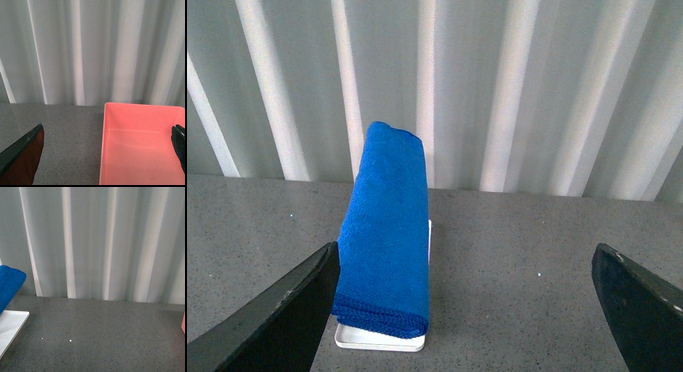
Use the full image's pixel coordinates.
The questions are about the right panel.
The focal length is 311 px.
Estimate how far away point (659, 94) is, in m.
0.56
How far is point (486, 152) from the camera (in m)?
0.65
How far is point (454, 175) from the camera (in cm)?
67.9
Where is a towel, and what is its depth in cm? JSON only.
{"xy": [385, 232], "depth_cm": 33.4}
